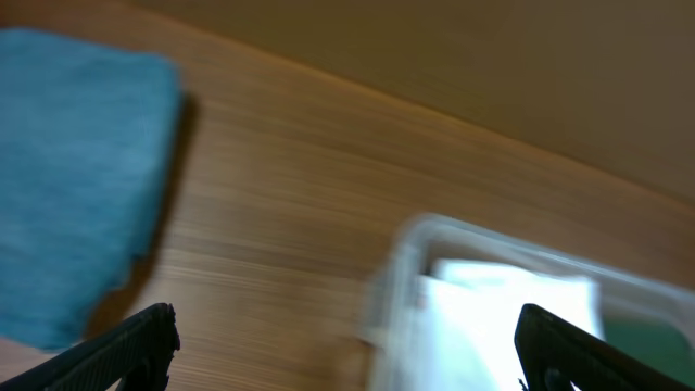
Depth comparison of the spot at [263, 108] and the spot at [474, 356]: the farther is the spot at [263, 108].
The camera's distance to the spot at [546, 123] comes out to 44.7 cm.
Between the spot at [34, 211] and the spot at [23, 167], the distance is 4.1 cm.
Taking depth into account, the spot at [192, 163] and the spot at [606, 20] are 40.7 cm apart.
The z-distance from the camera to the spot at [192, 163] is 35.6 cm.
